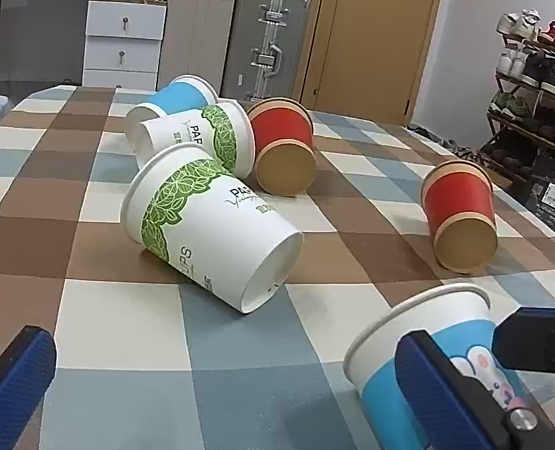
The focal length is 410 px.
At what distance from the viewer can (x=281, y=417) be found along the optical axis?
16.6cm

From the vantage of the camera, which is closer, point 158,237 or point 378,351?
point 378,351

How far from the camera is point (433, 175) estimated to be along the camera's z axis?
35.6 centimetres

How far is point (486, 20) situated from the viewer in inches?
82.18

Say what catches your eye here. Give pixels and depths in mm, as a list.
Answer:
- checked tablecloth [129,393]: 157 mm
- blue cup [179,96]: 375 mm
- green-leaf cup [212,227]: 200 mm

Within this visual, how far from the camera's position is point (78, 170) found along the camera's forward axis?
0.322m

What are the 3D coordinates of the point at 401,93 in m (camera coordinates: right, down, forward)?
(0.893, -0.913, 2.694)

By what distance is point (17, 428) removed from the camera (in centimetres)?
7.6

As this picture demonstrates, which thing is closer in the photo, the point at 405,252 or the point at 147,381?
the point at 147,381

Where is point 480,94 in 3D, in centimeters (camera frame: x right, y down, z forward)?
(127.6, -78.4, 221.4)

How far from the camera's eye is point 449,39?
7.996 feet

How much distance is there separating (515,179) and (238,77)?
1.390 m

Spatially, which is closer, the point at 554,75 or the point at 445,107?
the point at 554,75

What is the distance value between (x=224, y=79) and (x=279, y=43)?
312 millimetres

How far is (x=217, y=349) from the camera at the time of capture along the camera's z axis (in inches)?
7.62

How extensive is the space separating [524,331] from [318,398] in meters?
0.101

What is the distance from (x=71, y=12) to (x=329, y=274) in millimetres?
2121

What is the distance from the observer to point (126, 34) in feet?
5.062
